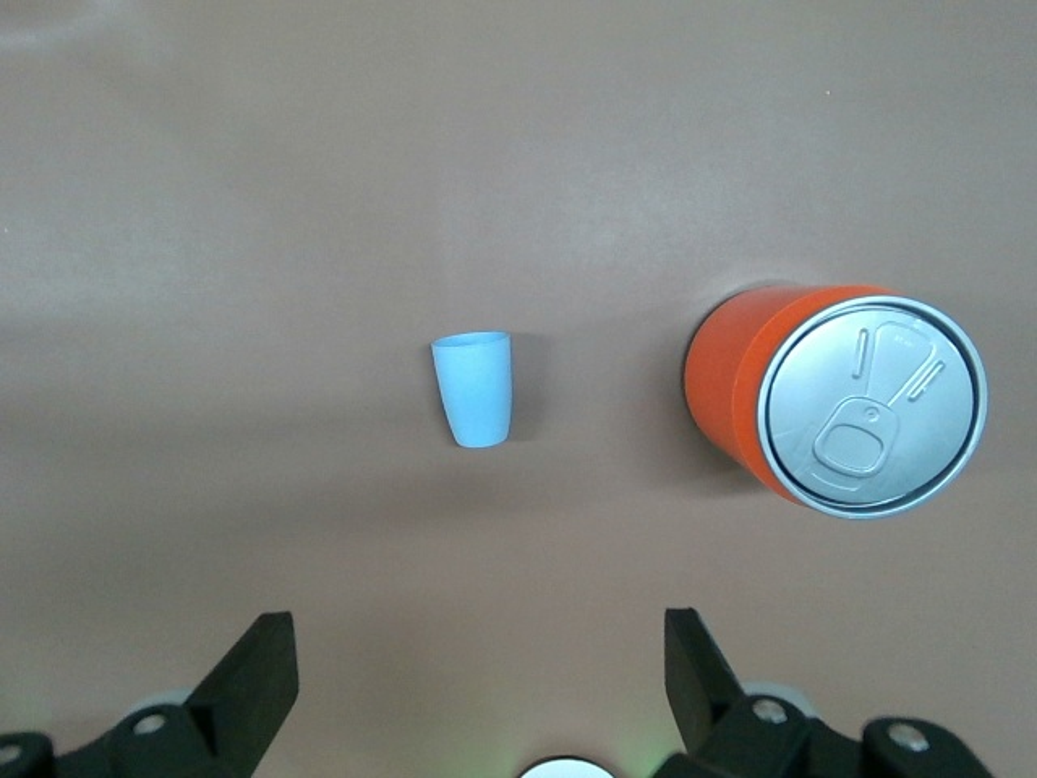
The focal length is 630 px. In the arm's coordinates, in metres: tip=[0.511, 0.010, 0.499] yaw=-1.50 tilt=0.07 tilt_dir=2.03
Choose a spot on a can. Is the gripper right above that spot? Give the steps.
Can: at (833, 415)
Spot straight below the gripper: (537, 380)
Error right in the picture ≈ 0.221 m
Error up in the picture ≈ -0.001 m
Picture right, in the arm's axes = (cos(yaw), sin(yaw)) = (cos(-1.50), sin(-1.50)) = (0.071, -0.997)
Picture up, in the arm's axes = (-sin(yaw), cos(yaw)) = (0.997, 0.071)
Move = error right × picture right + error up × picture up = 0.221 × (0.071, -0.997) + (-0.001) × (0.997, 0.071) = (0.015, -0.220) m
Target = tip + move = (0.511, 0.010) + (0.015, -0.220) = (0.526, -0.210) m
Distance to move = √(0.015² + (-0.220)²) = 0.221 m
Lined up (within 0.02 m)? 0.221 ≥ 0.02, so no
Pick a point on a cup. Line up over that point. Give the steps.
Cup: at (475, 389)
Spot straight below the gripper: (537, 380)
Error right in the picture ≈ -0.057 m
Error up in the picture ≈ 0.000 m
Picture right, in the arm's axes = (cos(yaw), sin(yaw)) = (cos(-1.50), sin(-1.50)) = (0.071, -0.997)
Picture up, in the arm's axes = (-sin(yaw), cos(yaw)) = (0.997, 0.071)
Move = error right × picture right + error up × picture up = -0.057 × (0.071, -0.997) + 0.000 × (0.997, 0.071) = (-0.004, 0.057) m
Target = tip + move = (0.511, 0.010) + (-0.004, 0.057) = (0.507, 0.067) m
Distance to move = √((-0.004)² + 0.057²) = 0.057 m
Lined up already (within 0.02 m)? 0.057 ≥ 0.02, so no
